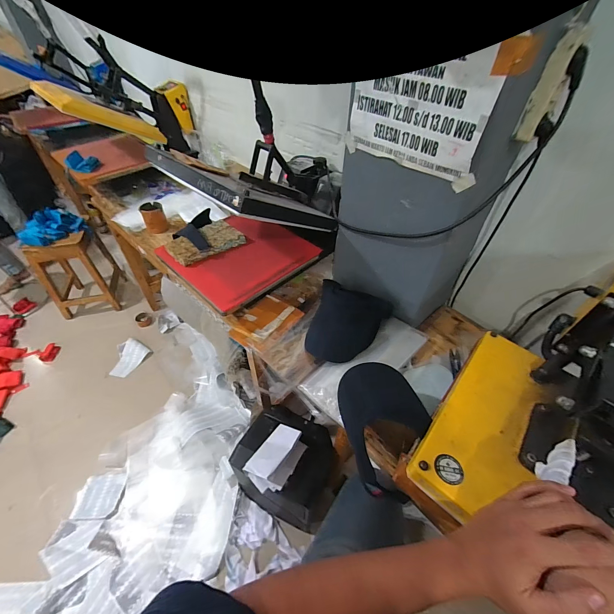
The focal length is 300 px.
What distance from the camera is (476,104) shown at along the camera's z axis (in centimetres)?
49.4

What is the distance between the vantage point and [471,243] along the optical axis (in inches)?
32.92

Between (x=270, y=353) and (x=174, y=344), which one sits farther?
(x=174, y=344)

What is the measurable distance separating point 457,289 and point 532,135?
1.585 ft

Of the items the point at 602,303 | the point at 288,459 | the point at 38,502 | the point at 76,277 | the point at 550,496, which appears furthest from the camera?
the point at 76,277

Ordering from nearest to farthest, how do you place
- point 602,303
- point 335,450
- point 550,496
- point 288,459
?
point 550,496 → point 602,303 → point 288,459 → point 335,450

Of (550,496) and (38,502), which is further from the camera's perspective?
(38,502)

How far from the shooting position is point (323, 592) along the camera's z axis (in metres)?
0.335

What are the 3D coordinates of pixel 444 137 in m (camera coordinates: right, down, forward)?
(0.253, -0.314, 0.555)

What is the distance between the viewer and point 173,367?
1631 millimetres

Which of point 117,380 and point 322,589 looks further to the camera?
point 117,380

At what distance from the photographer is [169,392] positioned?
158.5 cm

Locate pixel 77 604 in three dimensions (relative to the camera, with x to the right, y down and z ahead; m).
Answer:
(-0.757, 0.981, 0.989)

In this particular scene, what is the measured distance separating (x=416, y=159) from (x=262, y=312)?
55.3cm

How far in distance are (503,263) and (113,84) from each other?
5.418 feet

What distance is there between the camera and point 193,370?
5.317ft

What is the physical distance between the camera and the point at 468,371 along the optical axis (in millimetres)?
589

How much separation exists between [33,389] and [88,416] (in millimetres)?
309

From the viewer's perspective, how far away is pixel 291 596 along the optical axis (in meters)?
0.329

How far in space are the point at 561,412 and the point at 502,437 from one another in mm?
96

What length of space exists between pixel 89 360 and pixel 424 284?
1.714 meters

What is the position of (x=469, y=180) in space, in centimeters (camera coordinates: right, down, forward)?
(30.1, -23.5, 55.7)

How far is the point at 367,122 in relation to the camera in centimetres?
65.9
